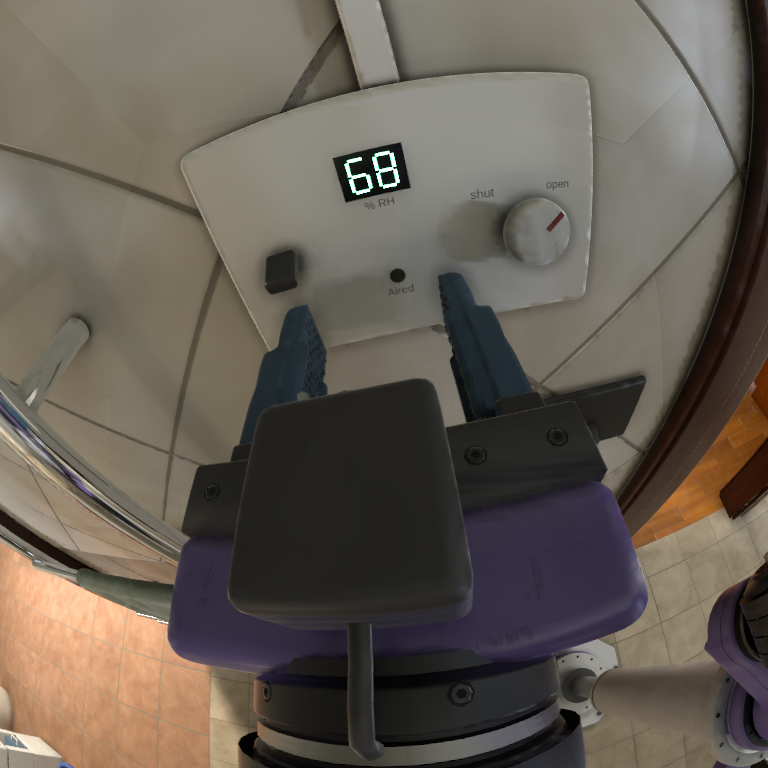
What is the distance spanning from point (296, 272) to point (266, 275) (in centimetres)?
1.3

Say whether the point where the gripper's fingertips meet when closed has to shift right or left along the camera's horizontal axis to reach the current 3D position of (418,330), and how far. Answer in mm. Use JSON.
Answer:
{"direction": "right", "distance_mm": 23}

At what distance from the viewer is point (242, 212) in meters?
0.132

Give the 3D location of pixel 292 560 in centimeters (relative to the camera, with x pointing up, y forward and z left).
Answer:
(-2.2, 3.9, 1.1)

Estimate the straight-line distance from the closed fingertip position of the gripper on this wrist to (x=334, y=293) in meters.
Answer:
0.026

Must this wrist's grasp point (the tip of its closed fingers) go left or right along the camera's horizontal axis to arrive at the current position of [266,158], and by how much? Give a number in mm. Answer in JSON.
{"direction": "left", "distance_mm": 44}

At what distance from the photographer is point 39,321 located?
0.564 ft

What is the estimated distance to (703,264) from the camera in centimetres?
17.2

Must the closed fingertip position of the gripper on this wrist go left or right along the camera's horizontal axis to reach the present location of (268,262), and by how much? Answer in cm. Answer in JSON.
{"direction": "left", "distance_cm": 4.8}

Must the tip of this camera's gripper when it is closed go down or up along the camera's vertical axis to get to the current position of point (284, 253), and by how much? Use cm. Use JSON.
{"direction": "up", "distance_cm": 2.6}

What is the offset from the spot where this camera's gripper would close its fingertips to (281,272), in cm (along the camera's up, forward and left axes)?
(1.6, -1.6, 4.0)

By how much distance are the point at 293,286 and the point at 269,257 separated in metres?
0.020

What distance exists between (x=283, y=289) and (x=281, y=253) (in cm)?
1.8

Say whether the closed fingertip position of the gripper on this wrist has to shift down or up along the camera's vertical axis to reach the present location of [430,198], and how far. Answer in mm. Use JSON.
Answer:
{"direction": "up", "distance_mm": 47}

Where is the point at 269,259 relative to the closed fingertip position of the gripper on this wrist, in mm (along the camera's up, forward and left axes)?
(24, -12, 48)

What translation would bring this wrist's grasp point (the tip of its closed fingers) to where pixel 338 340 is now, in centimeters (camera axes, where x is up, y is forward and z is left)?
(-0.8, 2.9, 2.1)

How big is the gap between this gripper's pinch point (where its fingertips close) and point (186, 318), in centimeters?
12.2

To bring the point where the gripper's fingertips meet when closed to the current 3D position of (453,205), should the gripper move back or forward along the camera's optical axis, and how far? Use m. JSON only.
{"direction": "back", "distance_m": 0.019}

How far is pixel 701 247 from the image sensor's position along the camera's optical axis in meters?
0.163

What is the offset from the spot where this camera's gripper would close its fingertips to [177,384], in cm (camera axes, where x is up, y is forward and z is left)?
(-3.1, 7.1, 14.6)
